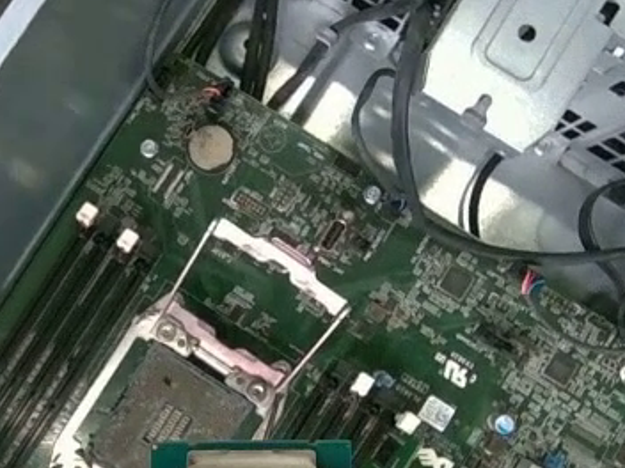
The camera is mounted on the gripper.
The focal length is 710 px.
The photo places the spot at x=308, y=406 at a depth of 12 in.
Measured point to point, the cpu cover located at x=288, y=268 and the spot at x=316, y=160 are 2 in apart.
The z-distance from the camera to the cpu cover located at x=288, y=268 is 12 in.
